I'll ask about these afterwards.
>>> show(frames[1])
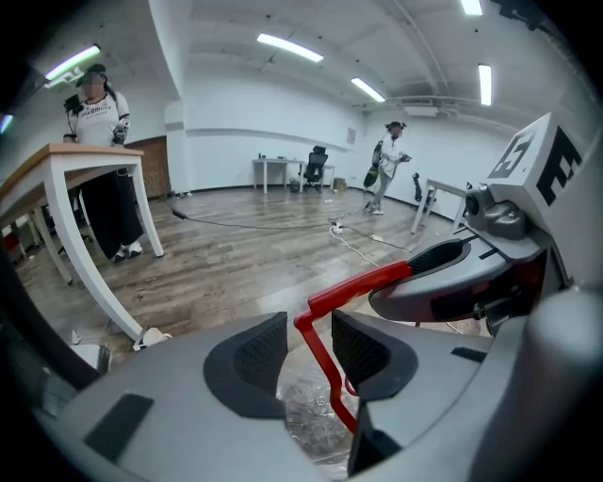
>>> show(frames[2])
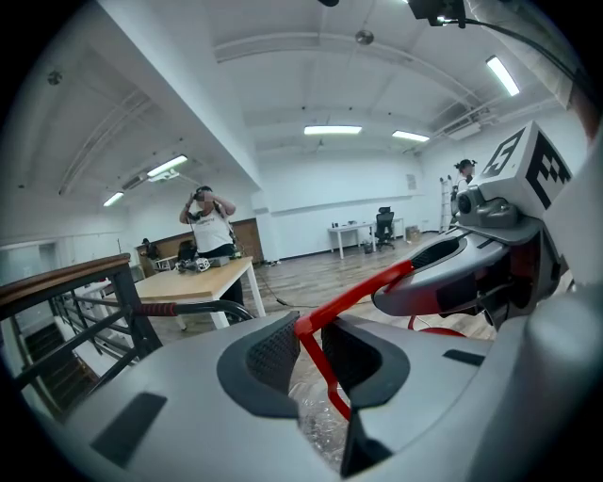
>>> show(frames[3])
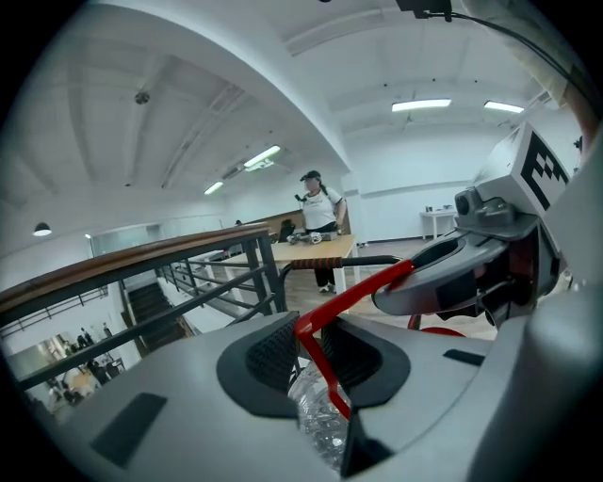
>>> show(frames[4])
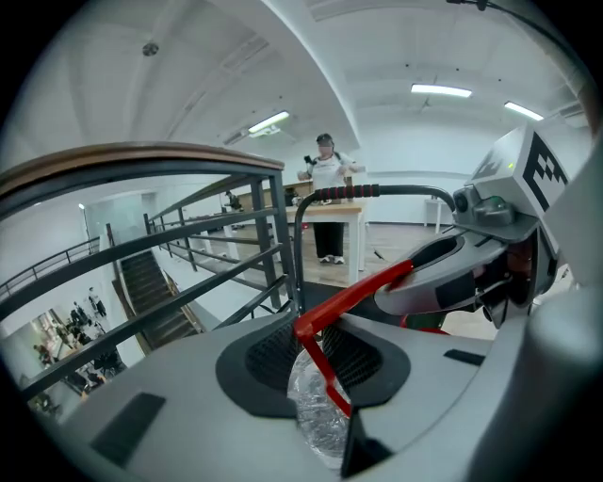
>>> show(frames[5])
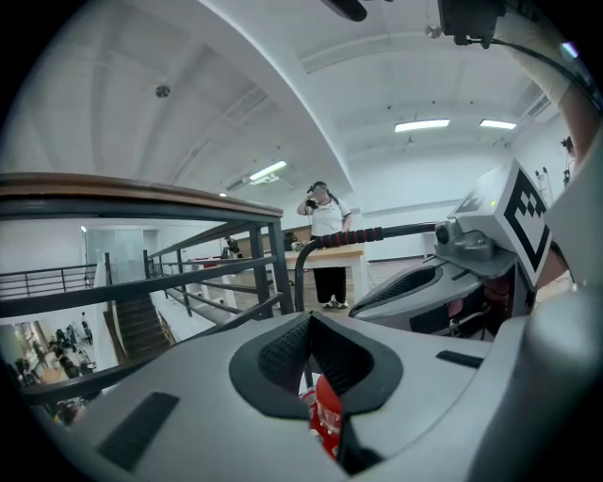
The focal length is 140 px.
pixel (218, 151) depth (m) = 2.96
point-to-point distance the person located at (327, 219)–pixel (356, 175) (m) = 3.17
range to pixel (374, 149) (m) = 3.28
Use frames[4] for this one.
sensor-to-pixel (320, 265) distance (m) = 1.83
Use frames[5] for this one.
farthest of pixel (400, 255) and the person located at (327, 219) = pixel (400, 255)
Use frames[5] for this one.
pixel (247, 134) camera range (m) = 2.65
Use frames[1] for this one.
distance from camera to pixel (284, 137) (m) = 3.42
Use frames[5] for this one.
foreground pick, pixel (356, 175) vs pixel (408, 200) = pixel (408, 200)
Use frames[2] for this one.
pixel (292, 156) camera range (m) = 3.85
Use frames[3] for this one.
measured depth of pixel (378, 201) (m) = 3.73
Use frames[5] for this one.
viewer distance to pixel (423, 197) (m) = 3.18
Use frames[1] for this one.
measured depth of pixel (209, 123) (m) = 2.31
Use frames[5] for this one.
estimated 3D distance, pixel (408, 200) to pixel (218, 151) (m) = 5.23
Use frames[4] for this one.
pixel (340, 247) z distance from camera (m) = 1.79
